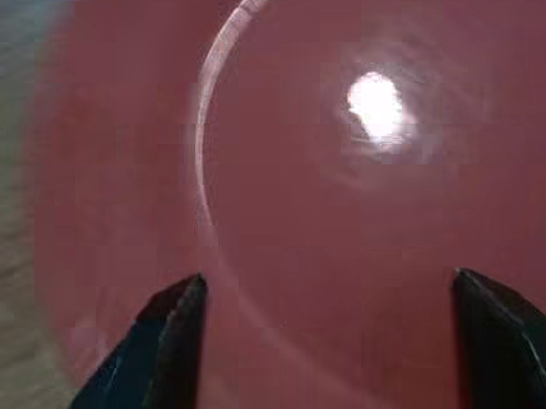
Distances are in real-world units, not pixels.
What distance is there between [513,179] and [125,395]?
0.294ft

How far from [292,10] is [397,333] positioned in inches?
3.21

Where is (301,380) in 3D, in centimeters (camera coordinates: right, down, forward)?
(0.6, 3.6, 10.6)

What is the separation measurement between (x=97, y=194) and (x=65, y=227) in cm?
1.0

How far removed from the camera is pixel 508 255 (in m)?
0.11

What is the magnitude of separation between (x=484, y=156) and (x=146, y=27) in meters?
0.09

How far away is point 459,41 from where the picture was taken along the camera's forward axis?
0.403ft

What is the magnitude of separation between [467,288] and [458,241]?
1.1cm

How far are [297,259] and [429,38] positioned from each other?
62 mm

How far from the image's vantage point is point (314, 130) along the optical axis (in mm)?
121

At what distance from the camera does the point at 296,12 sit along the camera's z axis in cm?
13.1

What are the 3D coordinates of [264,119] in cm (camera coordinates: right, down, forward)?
(-0.2, -2.0, 12.4)

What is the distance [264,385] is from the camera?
0.10 m

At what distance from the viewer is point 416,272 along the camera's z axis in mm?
109

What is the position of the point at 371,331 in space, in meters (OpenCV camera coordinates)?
(0.021, 0.027, 0.107)

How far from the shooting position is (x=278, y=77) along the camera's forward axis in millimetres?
126

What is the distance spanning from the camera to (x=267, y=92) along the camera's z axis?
0.13 metres

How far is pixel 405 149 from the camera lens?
118 millimetres
